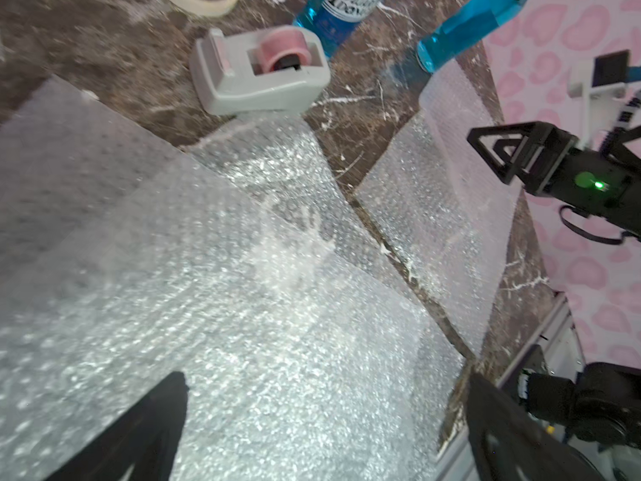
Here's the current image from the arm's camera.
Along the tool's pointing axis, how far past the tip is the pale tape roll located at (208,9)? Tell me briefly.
24.8 cm forward.
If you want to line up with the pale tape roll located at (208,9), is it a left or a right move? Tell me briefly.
I'm going with left.
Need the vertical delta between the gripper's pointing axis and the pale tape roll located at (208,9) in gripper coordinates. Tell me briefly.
Move 13.4 cm up.
